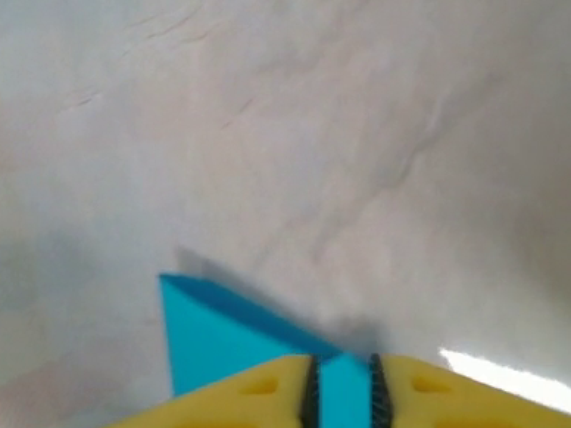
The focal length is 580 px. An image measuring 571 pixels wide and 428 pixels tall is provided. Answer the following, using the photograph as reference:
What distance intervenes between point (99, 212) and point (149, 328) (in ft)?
0.152

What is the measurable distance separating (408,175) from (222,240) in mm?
69

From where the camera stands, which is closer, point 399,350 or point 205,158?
point 399,350

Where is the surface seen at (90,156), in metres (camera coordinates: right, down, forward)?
(-0.070, -0.021, 0.214)

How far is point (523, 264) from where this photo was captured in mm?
100

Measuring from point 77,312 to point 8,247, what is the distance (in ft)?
0.239

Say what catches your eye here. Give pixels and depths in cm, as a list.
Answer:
- paper [218, 333]: 16.6 cm

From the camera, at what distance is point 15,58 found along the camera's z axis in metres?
0.241

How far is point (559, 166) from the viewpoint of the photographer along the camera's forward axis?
0.297ft

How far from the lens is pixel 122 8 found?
0.174 metres

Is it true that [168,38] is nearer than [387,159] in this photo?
No

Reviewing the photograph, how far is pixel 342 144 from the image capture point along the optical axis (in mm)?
124

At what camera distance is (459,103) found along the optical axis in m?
0.101

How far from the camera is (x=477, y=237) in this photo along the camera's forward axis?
10.5 cm

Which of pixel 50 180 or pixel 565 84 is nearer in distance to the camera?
pixel 565 84

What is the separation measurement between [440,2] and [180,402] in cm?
7.6

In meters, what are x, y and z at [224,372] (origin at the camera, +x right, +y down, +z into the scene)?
(-0.017, 0.045, 0.171)

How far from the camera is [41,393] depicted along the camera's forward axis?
1.060 ft
